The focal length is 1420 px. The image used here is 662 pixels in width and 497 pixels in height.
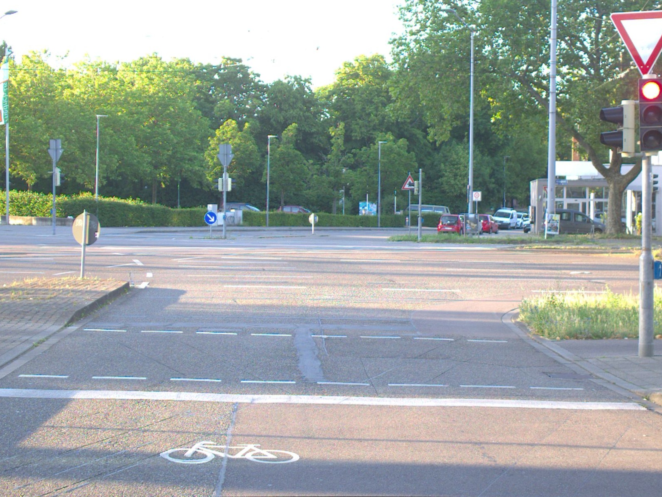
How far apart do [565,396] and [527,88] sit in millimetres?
65386

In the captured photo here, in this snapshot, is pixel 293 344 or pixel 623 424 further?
pixel 293 344

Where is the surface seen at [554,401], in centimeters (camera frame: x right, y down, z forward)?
(191, 130, 1214)

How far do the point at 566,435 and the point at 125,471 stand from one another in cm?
353

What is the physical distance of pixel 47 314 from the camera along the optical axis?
18.3 meters

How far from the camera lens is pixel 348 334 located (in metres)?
18.0

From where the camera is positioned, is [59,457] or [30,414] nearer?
[59,457]

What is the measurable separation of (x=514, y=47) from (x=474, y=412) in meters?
58.6

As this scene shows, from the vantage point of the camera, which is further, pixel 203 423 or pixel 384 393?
pixel 384 393

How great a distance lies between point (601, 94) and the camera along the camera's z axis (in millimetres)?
64800

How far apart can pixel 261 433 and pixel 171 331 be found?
7.37m

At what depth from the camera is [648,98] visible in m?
64.3

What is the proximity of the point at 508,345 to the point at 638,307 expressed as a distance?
5.78 meters

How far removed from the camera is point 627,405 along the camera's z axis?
12.0 metres

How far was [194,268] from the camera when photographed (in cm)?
3127

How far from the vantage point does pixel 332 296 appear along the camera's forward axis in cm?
2438

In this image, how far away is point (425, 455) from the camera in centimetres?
916

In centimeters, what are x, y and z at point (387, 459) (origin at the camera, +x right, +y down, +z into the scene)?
(35, 132, 890)

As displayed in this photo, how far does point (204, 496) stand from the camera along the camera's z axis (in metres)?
7.64

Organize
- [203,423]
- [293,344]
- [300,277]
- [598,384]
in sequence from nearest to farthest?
[203,423]
[598,384]
[293,344]
[300,277]

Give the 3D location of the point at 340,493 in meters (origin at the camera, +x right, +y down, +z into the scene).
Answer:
(0.05, 1.36, 7.90)

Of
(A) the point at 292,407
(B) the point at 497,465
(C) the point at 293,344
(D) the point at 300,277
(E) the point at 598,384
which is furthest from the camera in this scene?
(D) the point at 300,277

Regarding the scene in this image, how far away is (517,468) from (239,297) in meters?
15.0
